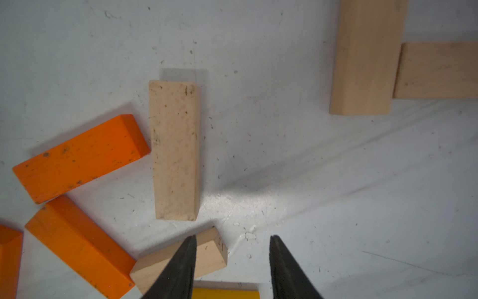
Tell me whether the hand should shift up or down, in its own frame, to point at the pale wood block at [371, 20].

up

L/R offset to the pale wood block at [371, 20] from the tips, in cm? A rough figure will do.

right by 8 cm

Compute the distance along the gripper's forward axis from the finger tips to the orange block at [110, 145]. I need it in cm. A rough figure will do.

4 cm

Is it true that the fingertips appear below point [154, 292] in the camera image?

no

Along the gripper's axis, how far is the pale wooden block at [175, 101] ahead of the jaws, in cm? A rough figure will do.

4 cm

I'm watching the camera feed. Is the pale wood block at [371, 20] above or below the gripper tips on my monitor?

above

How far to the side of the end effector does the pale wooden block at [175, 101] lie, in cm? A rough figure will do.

left by 4 cm

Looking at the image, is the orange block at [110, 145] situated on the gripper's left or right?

left

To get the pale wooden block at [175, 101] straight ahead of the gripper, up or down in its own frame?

up

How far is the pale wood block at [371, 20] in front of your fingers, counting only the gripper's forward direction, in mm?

50 mm

